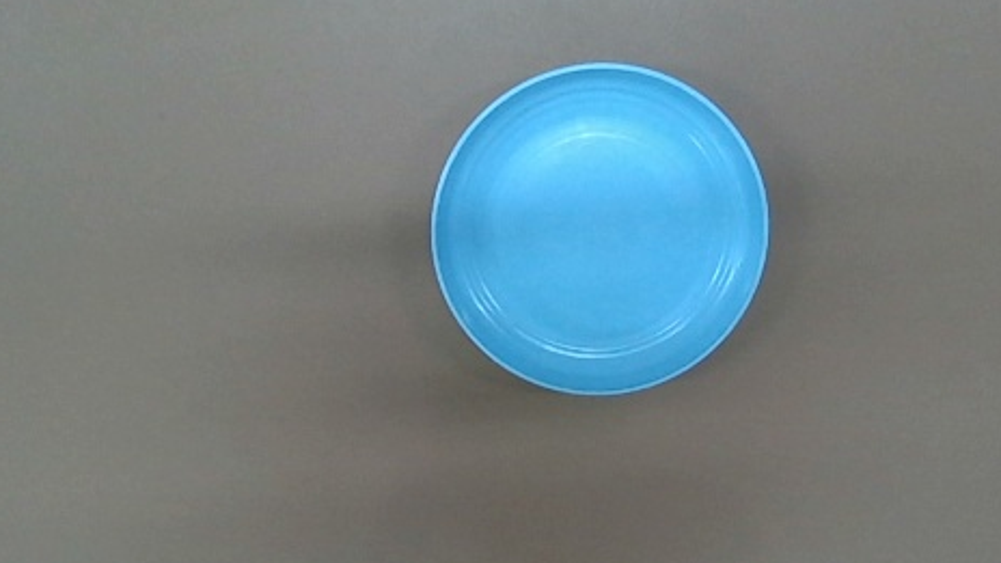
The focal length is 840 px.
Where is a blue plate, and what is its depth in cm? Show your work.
Pixel: (600, 201)
Edge pixels: (432, 228), (766, 228)
Size in the image = 766 - 432 = 334 px
True size ≈ 19.6 cm
Depth = focal length × true size / size in the image = 840 × 19.6 / 334 = 49.3 cm
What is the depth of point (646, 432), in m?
0.561
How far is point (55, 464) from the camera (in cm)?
57.4
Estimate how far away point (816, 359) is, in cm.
54.2
